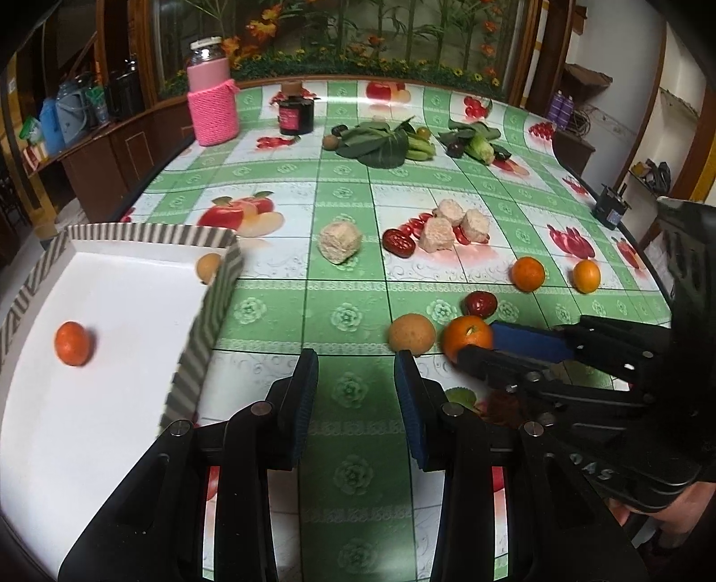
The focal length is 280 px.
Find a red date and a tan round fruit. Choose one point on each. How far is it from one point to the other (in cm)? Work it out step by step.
Red date: pixel (480, 303), depth ≈ 17.9 cm
Tan round fruit: pixel (412, 336), depth ≈ 15.5 cm
Gap in the image plane ≈ 5.7 cm
Depth gap = 17.9 − 15.5 = 2.4 cm
Total distance = √(gap in the image plane² + depth gap²) = √(5.7² + 2.4²) = 6.2 cm
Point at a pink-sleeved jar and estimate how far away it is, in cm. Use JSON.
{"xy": [211, 96], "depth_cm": 29.3}
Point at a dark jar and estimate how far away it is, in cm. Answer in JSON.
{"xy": [296, 115], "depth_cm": 35.4}
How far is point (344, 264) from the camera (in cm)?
21.3
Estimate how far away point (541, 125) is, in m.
0.456
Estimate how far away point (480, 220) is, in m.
0.238
